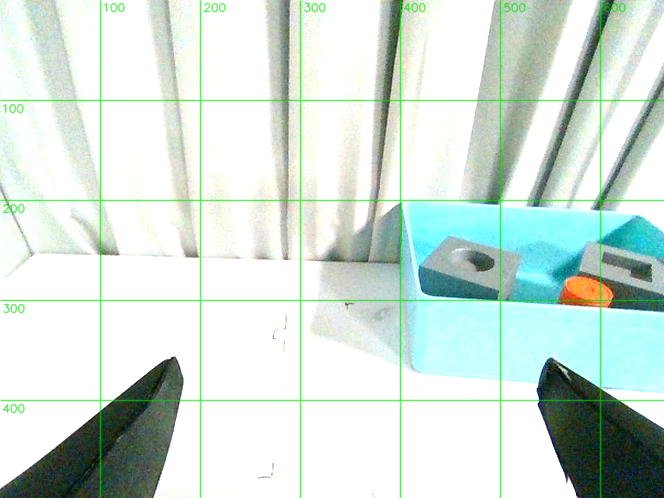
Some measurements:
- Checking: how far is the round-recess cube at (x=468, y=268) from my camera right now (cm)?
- 49.5 centimetres
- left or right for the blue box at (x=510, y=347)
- Right
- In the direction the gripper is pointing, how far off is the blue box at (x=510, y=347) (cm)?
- 25.6 centimetres
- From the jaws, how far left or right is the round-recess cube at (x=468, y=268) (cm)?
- Right by 16.9 centimetres
